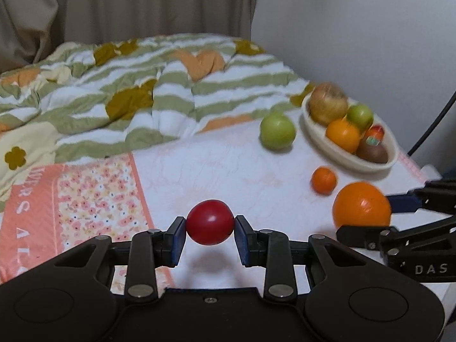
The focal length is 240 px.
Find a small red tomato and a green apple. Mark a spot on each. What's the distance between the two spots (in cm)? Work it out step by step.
Small red tomato: pixel (210, 221), depth ≈ 14.6 cm
Green apple: pixel (278, 132), depth ≈ 31.6 cm
Offset across the image ≈ 12.3 cm
Depth offset = 31.6 - 14.6 = 17.0 cm
Distance = √(offset across the image² + depth offset²) = √(12.3² + 17.0²) = 21.0 cm
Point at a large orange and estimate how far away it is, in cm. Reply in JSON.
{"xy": [359, 204], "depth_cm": 16.7}
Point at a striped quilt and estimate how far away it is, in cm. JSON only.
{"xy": [90, 103], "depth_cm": 65.2}
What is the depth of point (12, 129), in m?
0.56
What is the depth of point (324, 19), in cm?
81.7
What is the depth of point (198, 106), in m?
0.72
